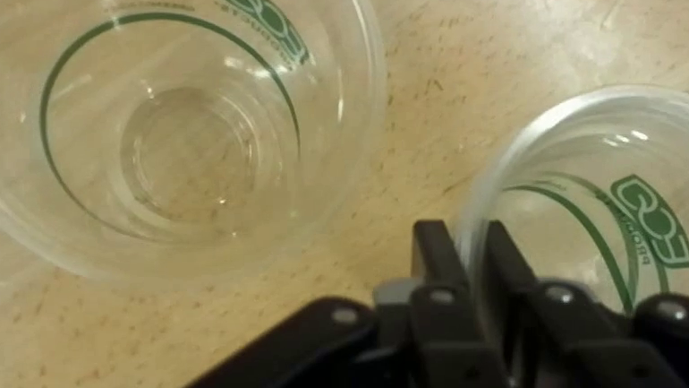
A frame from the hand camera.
> Tell me the distance between the camera and the spot at pixel (60, 77).
9.6 inches
> Estimate depth: the spot at pixel (85, 153).
9.5 inches
> From this vantage point, how far off is the spot at pixel (441, 47)?
10.8 inches
> depth from camera for the spot at pixel (67, 289)
9.3 inches
> Check whether the distance from the camera to the spot at pixel (204, 366) exceeds 17 inches. Answer yes or no.
No
> What depth does the camera see the spot at pixel (631, 1) at?
11.5 inches
